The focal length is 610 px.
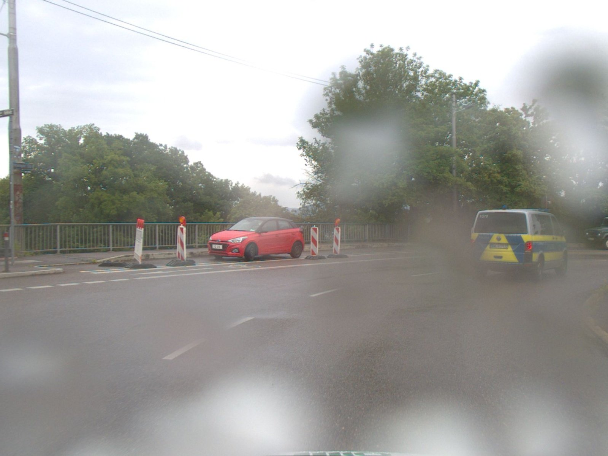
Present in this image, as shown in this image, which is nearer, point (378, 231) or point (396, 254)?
point (396, 254)

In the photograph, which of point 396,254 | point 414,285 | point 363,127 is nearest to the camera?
point 414,285

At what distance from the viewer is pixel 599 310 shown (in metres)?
10.8

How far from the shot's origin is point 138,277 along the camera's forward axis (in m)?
15.5

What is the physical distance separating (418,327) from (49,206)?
67839 mm

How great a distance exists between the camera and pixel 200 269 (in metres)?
18.0

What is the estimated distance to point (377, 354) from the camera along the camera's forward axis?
729 centimetres

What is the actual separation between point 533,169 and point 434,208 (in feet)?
25.8

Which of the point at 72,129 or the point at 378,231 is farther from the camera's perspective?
the point at 72,129

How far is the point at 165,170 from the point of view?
7383cm

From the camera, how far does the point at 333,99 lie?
47110 millimetres

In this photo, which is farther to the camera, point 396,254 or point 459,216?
point 459,216

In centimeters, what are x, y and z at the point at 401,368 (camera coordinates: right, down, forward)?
(108, 148, 678)

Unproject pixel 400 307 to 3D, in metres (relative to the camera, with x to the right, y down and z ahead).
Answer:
(1.79, 1.40, 11.37)

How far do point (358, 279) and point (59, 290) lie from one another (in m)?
7.34

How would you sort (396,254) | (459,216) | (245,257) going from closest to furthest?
(245,257) → (396,254) → (459,216)

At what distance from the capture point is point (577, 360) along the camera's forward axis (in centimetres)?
730

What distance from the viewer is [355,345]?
25.4 feet

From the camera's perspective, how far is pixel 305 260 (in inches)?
878

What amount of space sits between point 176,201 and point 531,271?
6118 cm

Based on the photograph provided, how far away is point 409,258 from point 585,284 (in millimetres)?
8629

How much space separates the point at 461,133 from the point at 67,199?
138 ft

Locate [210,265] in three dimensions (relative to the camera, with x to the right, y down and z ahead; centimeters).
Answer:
(-295, 113, 1936)
